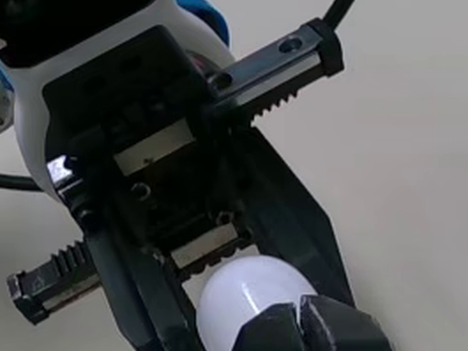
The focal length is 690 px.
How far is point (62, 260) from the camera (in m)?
0.170
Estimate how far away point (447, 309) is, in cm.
27.0
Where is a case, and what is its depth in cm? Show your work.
Location: (251, 295)
Opposite edges: (200, 337), (287, 263)
Size in the image = √((287 − 200)² + (337 − 263)²) = 114 px
Physical size ≈ 1.9 cm
Distance = focal length × physical size ÷ size in the image = 690 × 1.9 ÷ 114 = 11.5 cm
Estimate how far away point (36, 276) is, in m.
0.170
